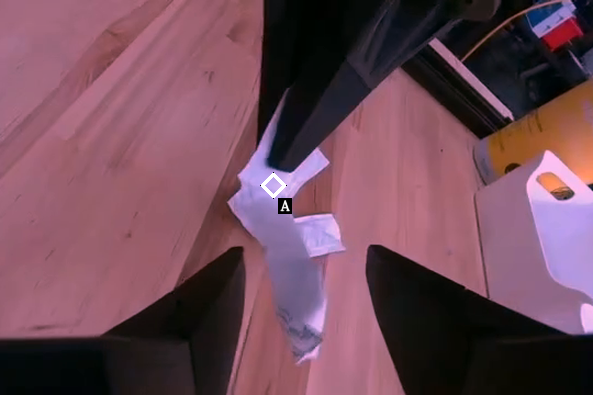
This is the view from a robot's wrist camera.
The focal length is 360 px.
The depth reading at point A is 4 inches.
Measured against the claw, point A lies left.
